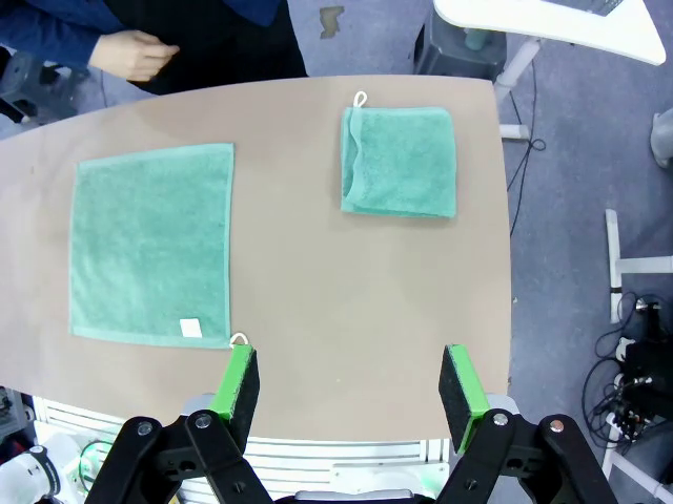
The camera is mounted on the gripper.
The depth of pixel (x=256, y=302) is 58 centimeters.
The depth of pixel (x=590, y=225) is 141 centimeters.
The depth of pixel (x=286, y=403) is 57 centimeters.
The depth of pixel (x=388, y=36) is 150 centimeters.
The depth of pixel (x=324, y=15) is 152 centimeters.
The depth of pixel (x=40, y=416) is 74 centimeters.
